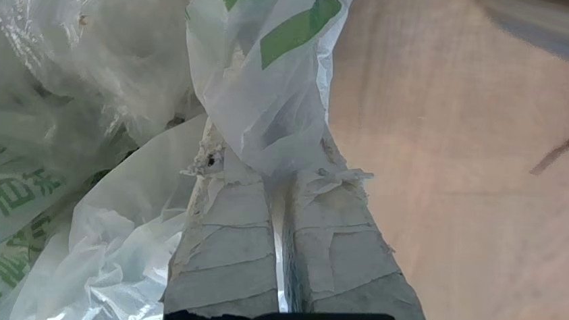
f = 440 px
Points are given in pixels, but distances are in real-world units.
How much is the distance from the point at 340,82 to the point at 511,108? -> approx. 18.4 cm
Tell me the distance from the viewpoint to the point at 340,82. -> approx. 44.6 cm
how far between the point at 558,119 and the point at 472,65 -> approx. 11.8 cm
How far back from the lens is the point at 511,108? -> approx. 47.9 cm
I need the actual distance from the point at 517,87 to the point at 457,76, not the on-screen one. -> approx. 6.3 cm
Is the point at 472,65 more than 21 cm from where the picture was taken? Return a boolean. -> true
Give the depth of the point at 463,88 relative to the camera. -> approx. 46.4 cm
